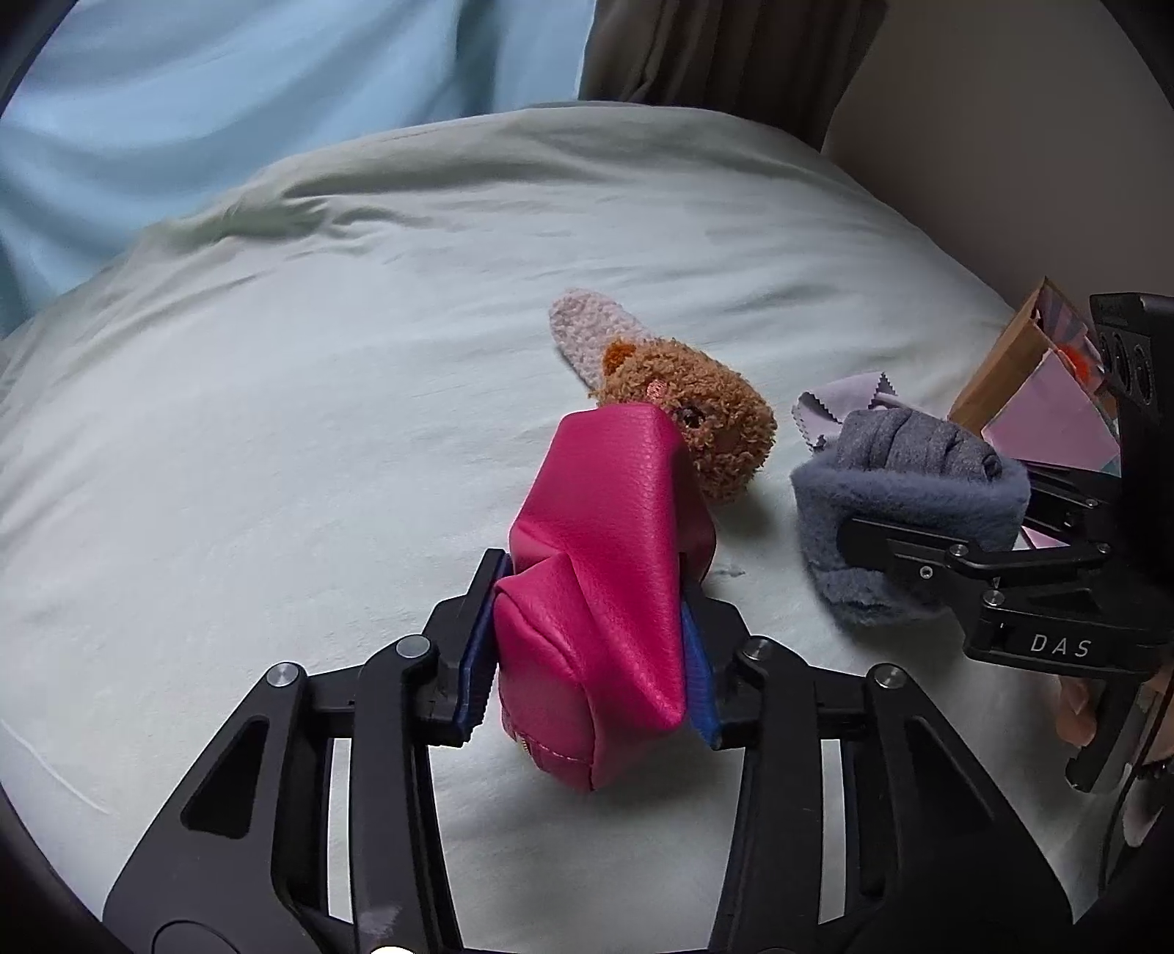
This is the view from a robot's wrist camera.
The physical width of the magenta leather pouch comes out to 3.8 cm.
From the brown plush toy at (x=723, y=419) to the magenta leather pouch at (x=588, y=607) it is 8.3 cm.
